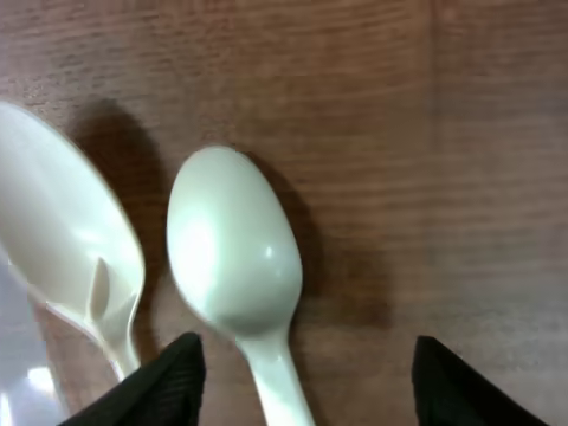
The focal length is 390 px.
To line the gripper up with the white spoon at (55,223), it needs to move 6.4 centimeters to the left.
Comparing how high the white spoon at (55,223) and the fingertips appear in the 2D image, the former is higher.
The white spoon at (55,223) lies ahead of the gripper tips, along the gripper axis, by 1.4 centimeters.
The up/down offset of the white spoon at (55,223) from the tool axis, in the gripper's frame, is 2.8 centimeters up.
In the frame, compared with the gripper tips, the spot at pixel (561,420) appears lower.
